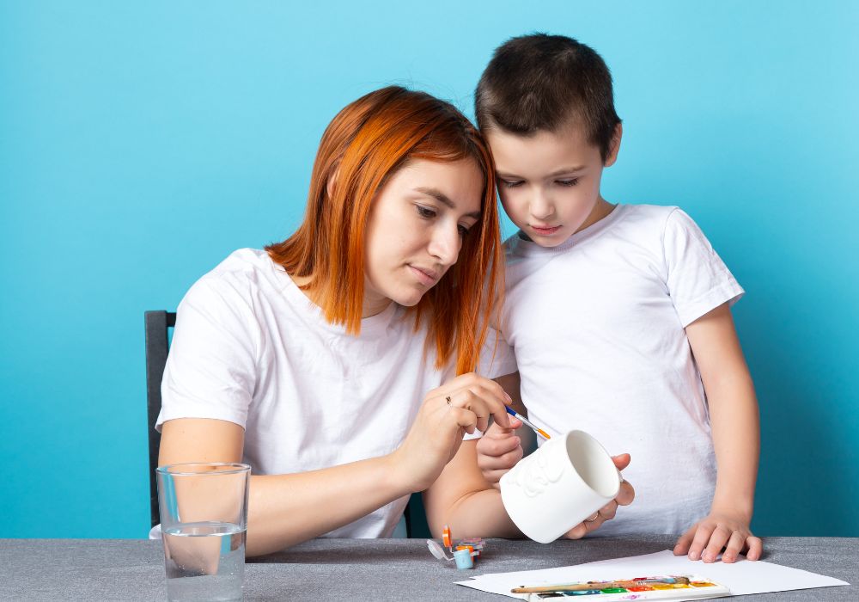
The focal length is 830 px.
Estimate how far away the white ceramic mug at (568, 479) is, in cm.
84.2
